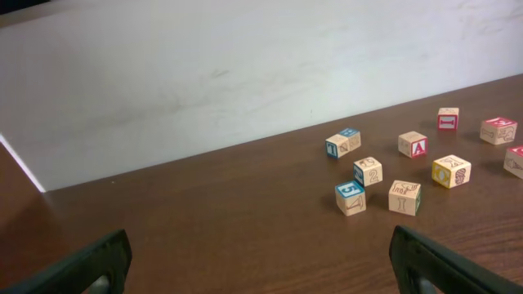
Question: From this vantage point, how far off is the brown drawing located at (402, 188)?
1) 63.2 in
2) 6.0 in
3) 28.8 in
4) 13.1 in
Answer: 4) 13.1 in

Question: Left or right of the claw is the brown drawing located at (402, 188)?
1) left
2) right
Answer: 2) right

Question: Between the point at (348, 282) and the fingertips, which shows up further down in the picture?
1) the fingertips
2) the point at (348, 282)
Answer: 2) the point at (348, 282)

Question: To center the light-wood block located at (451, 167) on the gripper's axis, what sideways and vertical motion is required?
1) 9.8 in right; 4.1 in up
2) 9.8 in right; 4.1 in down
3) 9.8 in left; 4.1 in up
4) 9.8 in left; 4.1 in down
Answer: 2) 9.8 in right; 4.1 in down

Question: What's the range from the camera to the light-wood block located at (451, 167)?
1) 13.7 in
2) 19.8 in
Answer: 1) 13.7 in

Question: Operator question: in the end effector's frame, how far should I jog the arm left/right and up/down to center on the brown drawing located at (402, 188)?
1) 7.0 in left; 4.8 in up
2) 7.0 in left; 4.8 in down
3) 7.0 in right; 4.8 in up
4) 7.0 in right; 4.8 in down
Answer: 4) 7.0 in right; 4.8 in down

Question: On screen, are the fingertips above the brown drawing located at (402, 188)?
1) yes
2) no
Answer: 2) no

